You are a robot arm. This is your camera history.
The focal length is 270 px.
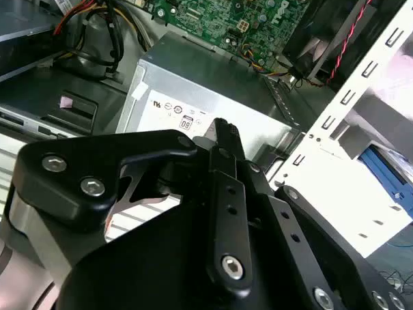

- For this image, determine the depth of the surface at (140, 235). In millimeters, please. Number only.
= 72
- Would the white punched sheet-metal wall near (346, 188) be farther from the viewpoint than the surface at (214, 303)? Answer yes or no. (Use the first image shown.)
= Yes.
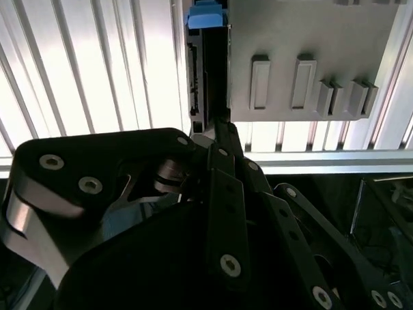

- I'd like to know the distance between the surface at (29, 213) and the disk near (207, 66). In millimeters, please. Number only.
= 109
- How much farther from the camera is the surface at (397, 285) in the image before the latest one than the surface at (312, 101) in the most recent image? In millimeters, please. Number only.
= 1636
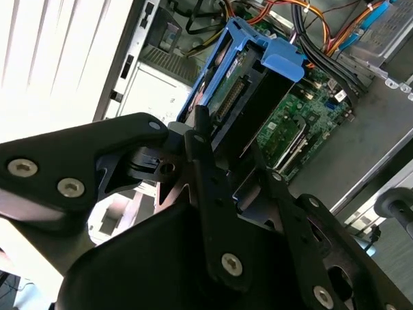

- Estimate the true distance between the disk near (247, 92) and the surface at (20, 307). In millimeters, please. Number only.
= 2708
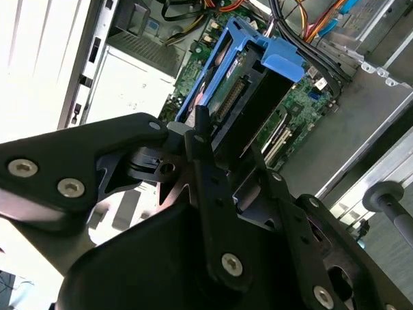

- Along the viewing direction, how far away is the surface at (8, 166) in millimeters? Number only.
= 64
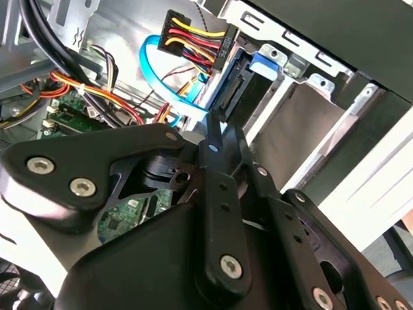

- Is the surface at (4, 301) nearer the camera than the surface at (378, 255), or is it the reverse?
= surface at (4, 301)
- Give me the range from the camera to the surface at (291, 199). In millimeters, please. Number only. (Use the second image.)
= 115
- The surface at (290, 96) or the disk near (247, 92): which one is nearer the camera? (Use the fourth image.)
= disk near (247, 92)
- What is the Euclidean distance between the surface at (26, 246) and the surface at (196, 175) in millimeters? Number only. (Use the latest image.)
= 58
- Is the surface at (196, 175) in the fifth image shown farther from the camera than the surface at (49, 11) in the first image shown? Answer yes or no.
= No.
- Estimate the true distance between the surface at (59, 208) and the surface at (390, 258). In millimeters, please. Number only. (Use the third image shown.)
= 2469
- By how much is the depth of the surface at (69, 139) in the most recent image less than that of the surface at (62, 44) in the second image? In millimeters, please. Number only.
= 206
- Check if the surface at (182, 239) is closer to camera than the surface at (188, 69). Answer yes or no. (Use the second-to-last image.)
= Yes.
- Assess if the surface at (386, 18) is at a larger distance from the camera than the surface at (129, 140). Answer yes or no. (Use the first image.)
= Yes.
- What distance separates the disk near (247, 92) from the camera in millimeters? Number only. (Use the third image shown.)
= 127
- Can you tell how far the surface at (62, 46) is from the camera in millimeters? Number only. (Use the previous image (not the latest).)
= 426
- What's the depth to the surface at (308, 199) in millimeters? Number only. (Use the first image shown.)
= 470
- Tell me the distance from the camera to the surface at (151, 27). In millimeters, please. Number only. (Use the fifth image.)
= 294
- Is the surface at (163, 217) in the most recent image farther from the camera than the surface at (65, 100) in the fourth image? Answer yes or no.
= No.
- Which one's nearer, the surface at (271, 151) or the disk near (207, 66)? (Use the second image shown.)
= disk near (207, 66)
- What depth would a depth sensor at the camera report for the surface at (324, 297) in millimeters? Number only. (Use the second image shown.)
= 67
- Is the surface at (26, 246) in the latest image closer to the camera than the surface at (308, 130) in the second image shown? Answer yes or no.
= Yes.
